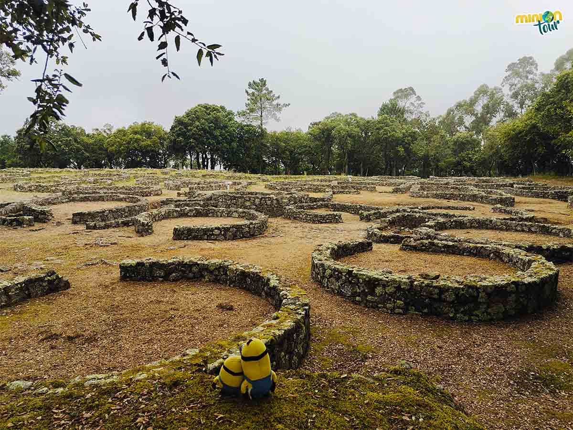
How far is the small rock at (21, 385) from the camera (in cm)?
446.5
